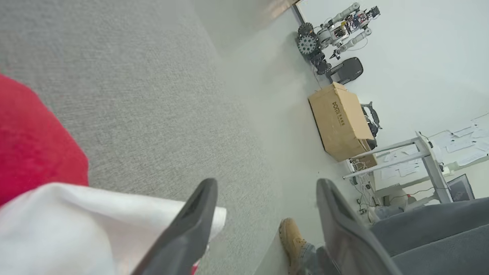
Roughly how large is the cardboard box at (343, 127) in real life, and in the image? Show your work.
Physical size ≈ 67.1 cm
Edge pixels: (327, 86), (354, 155)
Size in pixels = √((354 − 327)² + (155 − 86)²) = 74 px
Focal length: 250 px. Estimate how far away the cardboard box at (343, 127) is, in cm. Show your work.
Depth = focal length × physical size / size in pixels = 250 × 67.1 / 74 = 226.7 cm
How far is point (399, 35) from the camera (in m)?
3.090
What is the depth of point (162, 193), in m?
0.207
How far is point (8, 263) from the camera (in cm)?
7.8
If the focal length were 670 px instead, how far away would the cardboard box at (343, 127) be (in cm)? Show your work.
Depth = focal length × physical size / size in pixels = 670 × 67.1 / 74 = 607.5 cm
